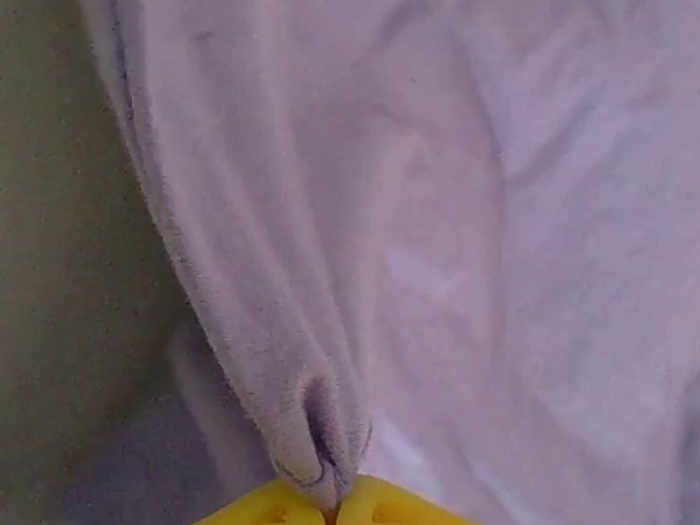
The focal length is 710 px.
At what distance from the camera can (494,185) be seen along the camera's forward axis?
0.30 meters

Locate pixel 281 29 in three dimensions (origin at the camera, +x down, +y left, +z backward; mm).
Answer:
(-70, 21, -213)

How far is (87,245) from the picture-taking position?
0.667 feet

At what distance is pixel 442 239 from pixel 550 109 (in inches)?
3.34

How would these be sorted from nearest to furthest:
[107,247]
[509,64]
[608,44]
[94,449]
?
1. [107,247]
2. [94,449]
3. [509,64]
4. [608,44]

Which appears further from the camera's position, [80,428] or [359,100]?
[359,100]

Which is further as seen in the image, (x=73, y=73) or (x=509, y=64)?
(x=509, y=64)

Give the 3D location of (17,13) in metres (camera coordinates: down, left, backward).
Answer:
(-0.061, 0.082, -0.169)

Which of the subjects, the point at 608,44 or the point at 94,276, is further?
the point at 608,44

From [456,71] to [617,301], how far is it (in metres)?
0.17

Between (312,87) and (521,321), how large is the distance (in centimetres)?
16.0

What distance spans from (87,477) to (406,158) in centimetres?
15.5

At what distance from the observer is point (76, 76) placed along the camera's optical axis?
18.5 cm

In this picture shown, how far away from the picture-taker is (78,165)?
19.4 cm

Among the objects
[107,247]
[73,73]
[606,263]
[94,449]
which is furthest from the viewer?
[606,263]

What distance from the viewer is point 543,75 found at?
1.010ft

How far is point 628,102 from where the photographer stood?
350mm

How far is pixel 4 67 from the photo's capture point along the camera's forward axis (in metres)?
0.17

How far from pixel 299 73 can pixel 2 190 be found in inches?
3.75

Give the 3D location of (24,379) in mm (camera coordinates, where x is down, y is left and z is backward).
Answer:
(34, 95, -203)

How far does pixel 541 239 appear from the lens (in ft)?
1.07

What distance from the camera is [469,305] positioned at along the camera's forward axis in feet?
0.98
